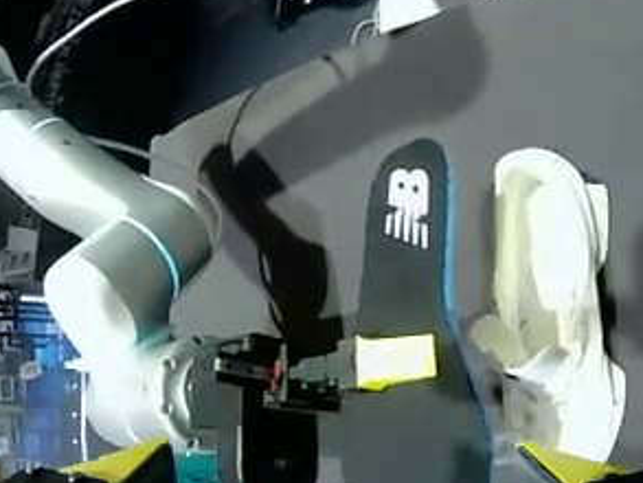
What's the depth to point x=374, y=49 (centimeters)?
roughly 57.8 centimetres

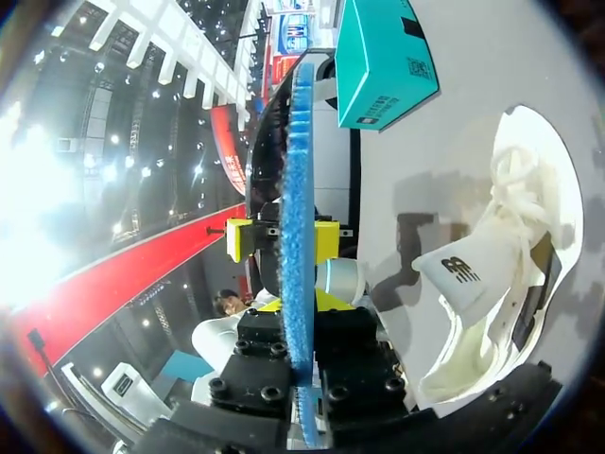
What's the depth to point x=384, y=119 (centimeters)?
roughly 46.9 centimetres

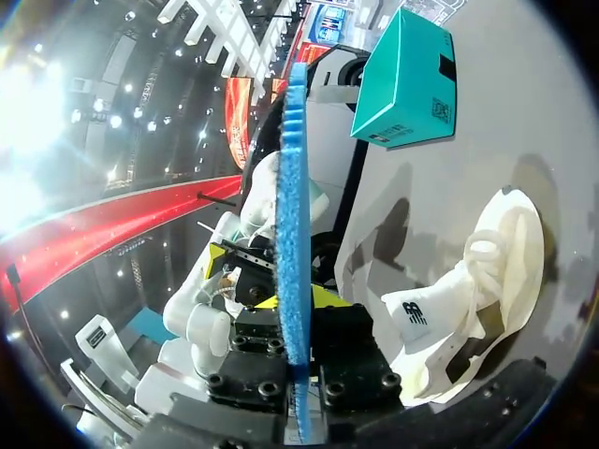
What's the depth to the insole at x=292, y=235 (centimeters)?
roughly 4.8 centimetres

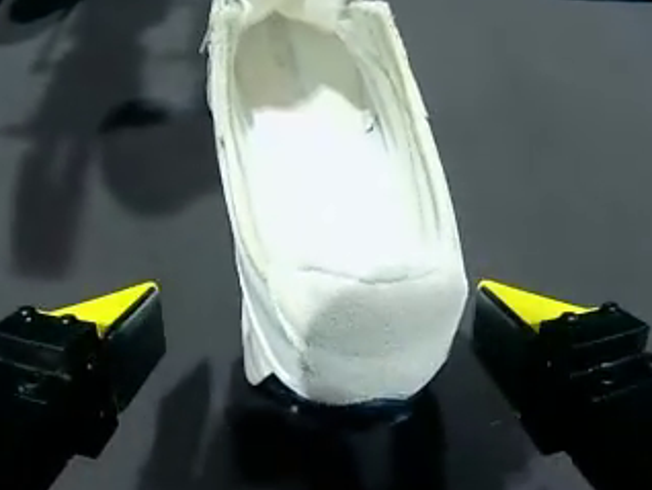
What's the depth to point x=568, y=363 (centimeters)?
roughly 7.0 centimetres

